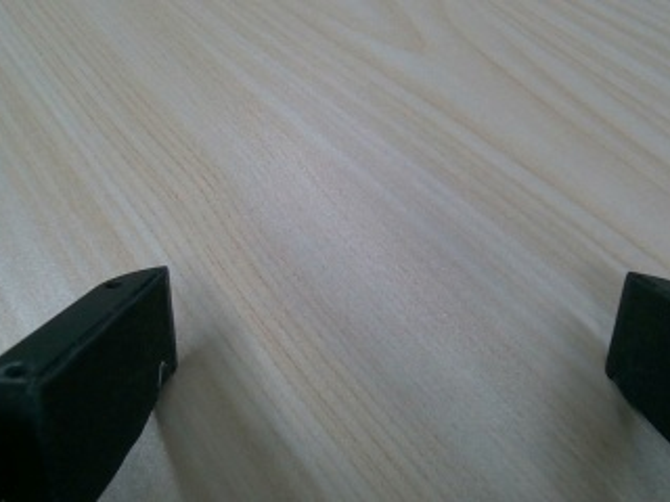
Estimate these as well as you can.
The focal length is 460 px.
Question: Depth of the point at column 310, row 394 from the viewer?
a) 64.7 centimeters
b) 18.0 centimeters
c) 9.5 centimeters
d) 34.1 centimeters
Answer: c

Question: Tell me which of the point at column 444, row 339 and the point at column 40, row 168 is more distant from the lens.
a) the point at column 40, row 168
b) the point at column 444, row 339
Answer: a

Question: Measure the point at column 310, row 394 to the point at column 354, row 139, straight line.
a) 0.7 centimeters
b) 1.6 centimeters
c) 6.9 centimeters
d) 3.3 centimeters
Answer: c

